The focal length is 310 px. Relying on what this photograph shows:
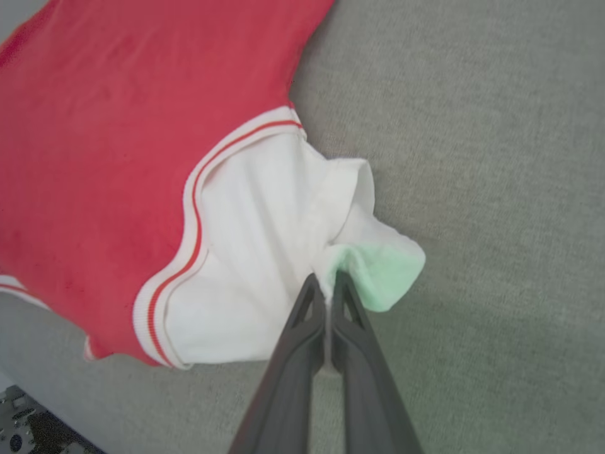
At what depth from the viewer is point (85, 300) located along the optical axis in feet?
0.609

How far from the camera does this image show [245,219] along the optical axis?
159mm

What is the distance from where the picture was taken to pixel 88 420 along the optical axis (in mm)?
197

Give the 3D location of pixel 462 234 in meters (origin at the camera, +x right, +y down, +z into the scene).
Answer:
(0.084, 0.004, 0.160)

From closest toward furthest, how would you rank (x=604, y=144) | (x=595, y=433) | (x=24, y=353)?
(x=595, y=433) → (x=604, y=144) → (x=24, y=353)

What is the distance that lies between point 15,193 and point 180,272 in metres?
0.156

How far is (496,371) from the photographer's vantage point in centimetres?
14.2

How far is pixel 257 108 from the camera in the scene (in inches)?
7.62

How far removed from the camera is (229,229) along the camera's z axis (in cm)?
16.2

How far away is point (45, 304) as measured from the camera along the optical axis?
0.199 metres

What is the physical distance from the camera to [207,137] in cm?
19.9

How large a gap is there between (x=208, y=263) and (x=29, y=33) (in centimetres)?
29.2

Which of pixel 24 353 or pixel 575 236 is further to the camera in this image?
pixel 24 353

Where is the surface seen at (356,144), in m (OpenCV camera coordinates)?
(0.033, -0.050, 0.188)

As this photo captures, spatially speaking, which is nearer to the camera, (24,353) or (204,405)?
(204,405)

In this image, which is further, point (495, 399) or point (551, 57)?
point (551, 57)

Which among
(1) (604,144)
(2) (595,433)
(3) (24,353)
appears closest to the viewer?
(2) (595,433)

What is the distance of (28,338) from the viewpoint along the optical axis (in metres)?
0.217

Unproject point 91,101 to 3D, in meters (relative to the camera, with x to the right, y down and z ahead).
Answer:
(-0.153, -0.091, 0.235)

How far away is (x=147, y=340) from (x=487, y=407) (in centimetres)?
16.5

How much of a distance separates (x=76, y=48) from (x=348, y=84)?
0.731 ft

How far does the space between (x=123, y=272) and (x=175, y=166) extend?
0.227 feet

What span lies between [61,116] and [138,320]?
0.585 ft
